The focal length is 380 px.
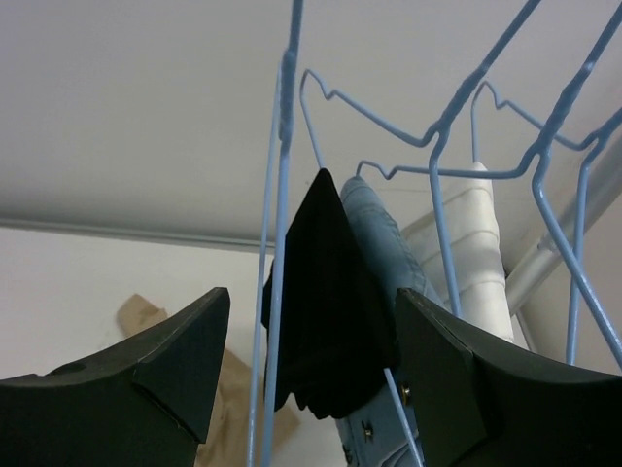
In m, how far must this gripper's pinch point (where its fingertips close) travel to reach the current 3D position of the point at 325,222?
0.158

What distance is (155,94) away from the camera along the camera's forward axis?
1.926 ft

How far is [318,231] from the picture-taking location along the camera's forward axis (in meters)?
0.310

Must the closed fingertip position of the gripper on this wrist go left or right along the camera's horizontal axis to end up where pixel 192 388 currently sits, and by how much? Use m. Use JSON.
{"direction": "left", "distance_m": 0.031}

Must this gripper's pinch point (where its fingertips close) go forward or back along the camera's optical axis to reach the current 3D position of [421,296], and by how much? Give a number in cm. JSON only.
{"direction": "back", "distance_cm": 1.9}

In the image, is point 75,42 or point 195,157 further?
point 195,157

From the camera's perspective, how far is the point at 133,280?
0.683 metres

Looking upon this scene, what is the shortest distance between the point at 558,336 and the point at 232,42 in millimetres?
748

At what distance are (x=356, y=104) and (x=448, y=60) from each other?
145mm

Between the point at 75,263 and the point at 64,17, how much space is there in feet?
1.319

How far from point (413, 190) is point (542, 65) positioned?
27.6 cm

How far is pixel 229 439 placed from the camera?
0.534 metres

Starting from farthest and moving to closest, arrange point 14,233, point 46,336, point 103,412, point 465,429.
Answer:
point 14,233
point 46,336
point 465,429
point 103,412

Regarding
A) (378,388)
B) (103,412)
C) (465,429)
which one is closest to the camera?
(103,412)

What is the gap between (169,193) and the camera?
725 mm

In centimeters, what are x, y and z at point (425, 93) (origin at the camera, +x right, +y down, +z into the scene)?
(16.4, -22.1, 58.4)

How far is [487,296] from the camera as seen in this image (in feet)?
0.887

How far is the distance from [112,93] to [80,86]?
0.046m

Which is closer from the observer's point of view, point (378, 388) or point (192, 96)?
point (378, 388)

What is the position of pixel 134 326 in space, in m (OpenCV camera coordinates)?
(-0.293, 0.141, 0.607)

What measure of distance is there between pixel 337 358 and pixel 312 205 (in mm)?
123

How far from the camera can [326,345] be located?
28.1cm

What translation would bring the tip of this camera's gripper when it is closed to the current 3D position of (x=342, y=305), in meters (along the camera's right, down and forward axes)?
(0.020, 0.027, 0.129)

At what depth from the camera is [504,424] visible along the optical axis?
0.064m

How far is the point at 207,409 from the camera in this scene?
0.385 feet

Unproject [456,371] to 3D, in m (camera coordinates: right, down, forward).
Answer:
(0.031, 0.030, 0.085)

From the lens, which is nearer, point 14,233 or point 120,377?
point 120,377
